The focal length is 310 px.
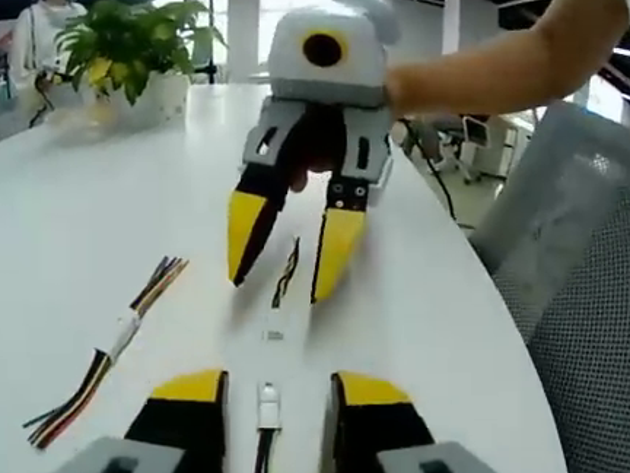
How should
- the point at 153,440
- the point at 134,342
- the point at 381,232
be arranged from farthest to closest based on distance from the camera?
the point at 381,232
the point at 134,342
the point at 153,440

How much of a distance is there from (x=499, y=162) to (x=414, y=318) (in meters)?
3.809

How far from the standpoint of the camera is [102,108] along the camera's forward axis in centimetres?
49.9

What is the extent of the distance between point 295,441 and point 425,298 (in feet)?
0.423

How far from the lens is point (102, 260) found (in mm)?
190

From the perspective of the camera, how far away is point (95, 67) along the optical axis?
40.3 cm

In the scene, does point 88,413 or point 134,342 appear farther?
point 134,342

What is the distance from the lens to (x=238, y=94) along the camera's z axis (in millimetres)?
1147

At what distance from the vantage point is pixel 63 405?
0.306 ft

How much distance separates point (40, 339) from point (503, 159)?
4171 millimetres

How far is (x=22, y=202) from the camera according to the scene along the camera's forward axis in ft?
0.826

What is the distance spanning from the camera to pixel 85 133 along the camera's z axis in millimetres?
546

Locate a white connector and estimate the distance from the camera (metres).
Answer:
(127, 330), 0.139 metres

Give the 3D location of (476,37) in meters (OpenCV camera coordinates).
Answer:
(2.693, -3.130, 3.669)

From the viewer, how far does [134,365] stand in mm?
126

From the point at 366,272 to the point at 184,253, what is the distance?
0.134 metres

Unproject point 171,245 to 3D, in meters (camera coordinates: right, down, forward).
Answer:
(-0.110, 0.008, 0.218)

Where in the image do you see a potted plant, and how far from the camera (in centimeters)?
(130, 48), 44.0 centimeters
